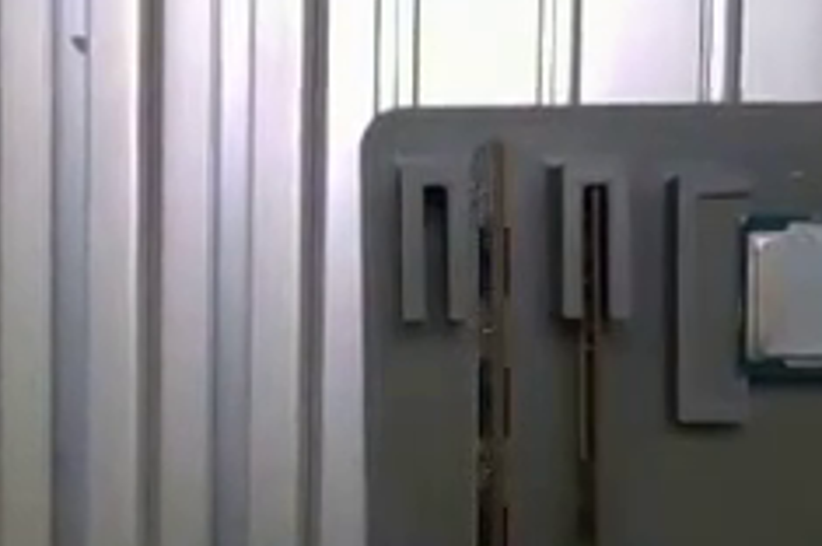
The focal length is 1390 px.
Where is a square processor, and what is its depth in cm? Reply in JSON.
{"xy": [816, 274], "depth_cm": 31.7}
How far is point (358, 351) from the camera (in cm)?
33.4
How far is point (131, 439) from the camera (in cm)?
33.6
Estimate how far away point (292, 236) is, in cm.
33.3
